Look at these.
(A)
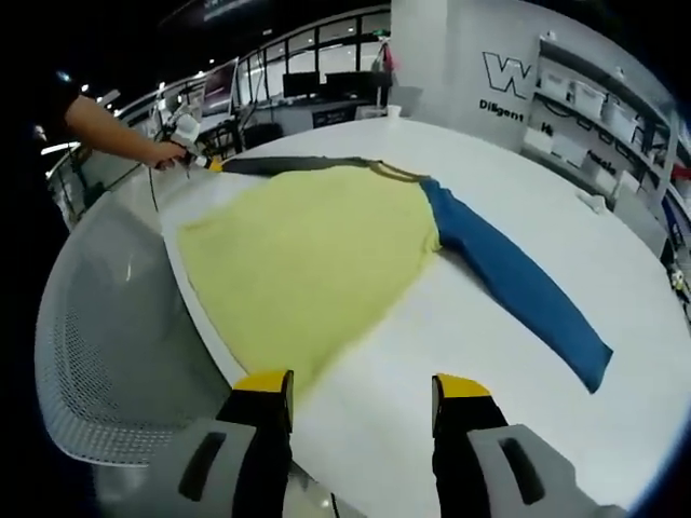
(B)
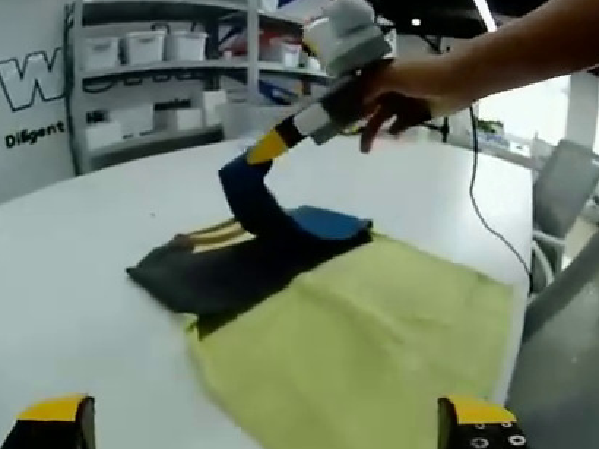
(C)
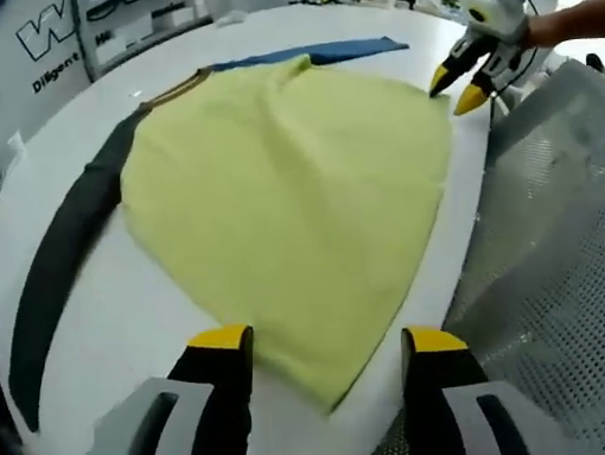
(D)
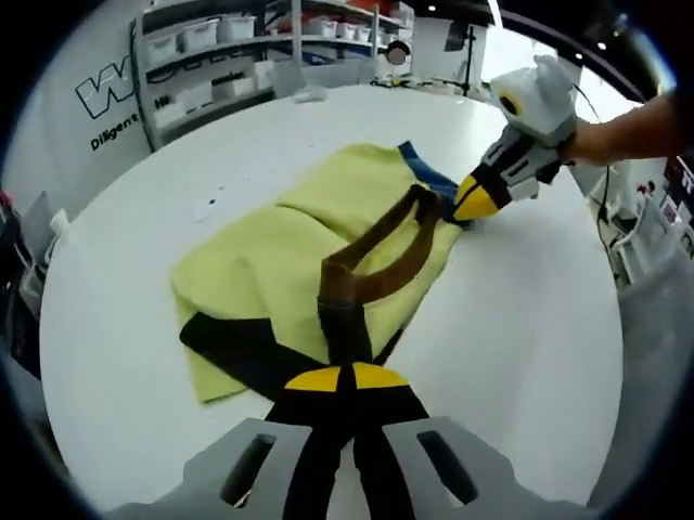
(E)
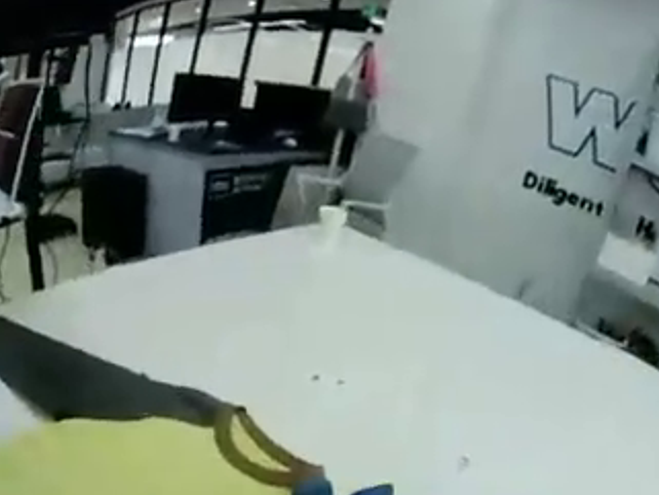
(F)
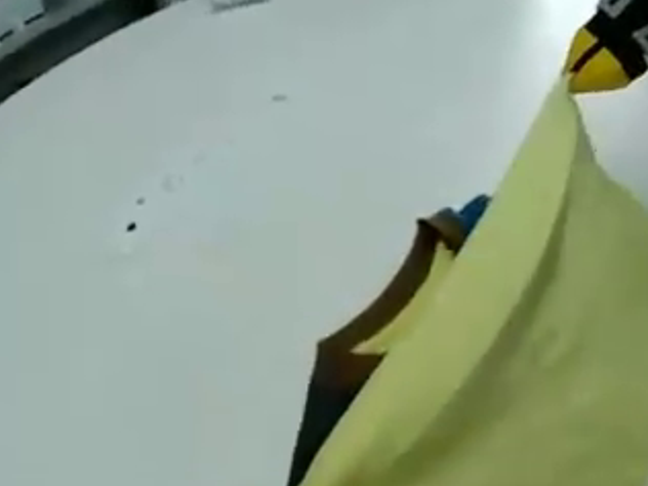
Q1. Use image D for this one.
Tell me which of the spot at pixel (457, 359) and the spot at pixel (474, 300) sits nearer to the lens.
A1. The spot at pixel (457, 359).

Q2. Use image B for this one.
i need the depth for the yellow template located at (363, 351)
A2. 25.7 cm.

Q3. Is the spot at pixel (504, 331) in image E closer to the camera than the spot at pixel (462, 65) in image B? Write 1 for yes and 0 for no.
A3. 0

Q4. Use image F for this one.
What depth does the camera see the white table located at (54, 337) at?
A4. 26.5 cm.

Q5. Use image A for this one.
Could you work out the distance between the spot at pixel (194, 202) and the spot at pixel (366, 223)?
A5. 38.8 cm.

